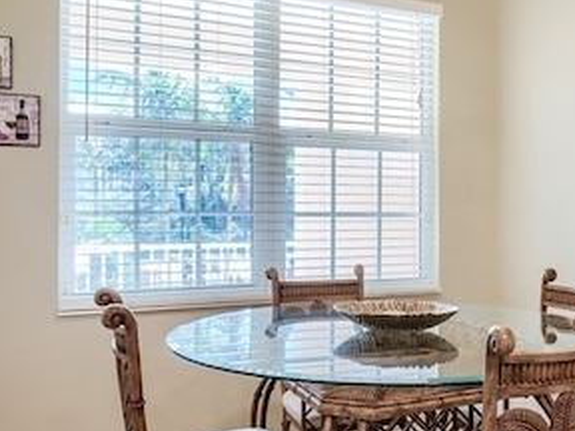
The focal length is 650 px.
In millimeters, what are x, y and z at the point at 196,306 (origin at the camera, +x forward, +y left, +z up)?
(3001, 393, -411)

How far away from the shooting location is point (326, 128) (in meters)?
3.28

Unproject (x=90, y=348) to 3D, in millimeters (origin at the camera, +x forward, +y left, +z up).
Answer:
(2864, 806, -559)

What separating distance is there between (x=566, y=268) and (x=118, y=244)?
2064mm

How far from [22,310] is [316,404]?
161 centimetres

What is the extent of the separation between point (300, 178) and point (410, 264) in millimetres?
783

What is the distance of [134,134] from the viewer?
2.97m

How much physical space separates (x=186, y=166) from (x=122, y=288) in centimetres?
61

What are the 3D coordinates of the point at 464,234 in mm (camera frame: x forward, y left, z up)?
(3469, -984, -106)

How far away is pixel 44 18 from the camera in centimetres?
282

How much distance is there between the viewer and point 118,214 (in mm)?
2943

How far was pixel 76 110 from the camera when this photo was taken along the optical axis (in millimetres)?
2894

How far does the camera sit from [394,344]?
1866mm

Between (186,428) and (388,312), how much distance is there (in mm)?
1397

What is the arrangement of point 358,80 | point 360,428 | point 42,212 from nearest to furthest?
1. point 360,428
2. point 42,212
3. point 358,80

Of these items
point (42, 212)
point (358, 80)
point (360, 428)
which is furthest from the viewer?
point (358, 80)

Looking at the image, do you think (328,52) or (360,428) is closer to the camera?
(360,428)

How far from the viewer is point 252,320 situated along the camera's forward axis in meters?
2.32

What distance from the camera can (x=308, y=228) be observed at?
10.6 ft

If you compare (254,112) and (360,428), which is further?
(254,112)

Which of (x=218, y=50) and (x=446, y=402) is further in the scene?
(x=218, y=50)

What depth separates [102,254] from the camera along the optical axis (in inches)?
115

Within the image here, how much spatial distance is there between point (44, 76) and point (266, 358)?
172 centimetres
